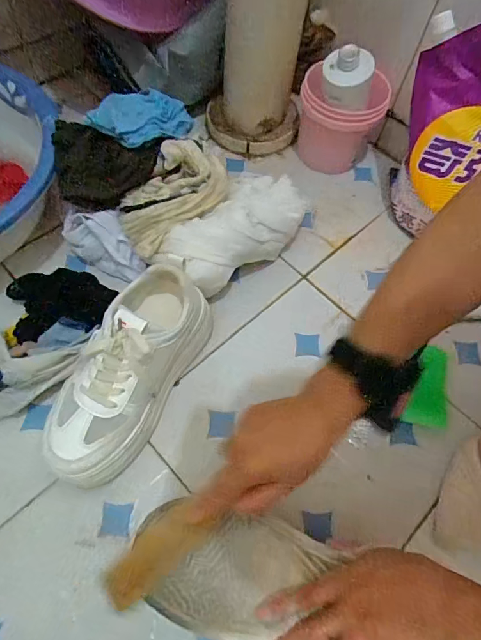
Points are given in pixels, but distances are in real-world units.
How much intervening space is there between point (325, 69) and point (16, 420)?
23.06 inches

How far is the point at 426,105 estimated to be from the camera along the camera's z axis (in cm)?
52.5

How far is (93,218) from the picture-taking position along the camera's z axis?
0.53 meters

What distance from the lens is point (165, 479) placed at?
45.4cm

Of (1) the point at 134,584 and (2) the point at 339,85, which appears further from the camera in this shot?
(2) the point at 339,85

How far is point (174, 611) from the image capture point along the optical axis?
1.140ft

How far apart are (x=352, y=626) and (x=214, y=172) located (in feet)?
1.55

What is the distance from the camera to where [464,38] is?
451 mm

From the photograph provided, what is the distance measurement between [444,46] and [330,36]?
25.7 centimetres

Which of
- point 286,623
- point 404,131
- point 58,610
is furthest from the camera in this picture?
point 404,131

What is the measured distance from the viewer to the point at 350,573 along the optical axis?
0.33m

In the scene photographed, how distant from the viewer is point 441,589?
288 mm

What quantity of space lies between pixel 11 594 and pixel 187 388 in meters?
0.26

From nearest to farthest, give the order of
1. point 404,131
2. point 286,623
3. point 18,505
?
point 286,623
point 18,505
point 404,131

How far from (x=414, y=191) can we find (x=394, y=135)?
165 mm

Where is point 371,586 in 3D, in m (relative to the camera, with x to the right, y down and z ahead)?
(0.101, 0.206, 0.320)

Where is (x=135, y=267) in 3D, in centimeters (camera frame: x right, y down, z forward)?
(-14.0, -6.9, 55.3)

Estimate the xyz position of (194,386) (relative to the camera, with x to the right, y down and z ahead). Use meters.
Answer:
(-0.055, 0.081, 0.504)

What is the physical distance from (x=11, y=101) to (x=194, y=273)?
1.224ft

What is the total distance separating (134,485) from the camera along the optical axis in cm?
44.4

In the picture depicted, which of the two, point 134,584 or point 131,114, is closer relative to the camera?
point 134,584

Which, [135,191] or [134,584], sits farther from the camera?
[135,191]

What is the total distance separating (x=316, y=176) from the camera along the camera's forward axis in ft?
2.21
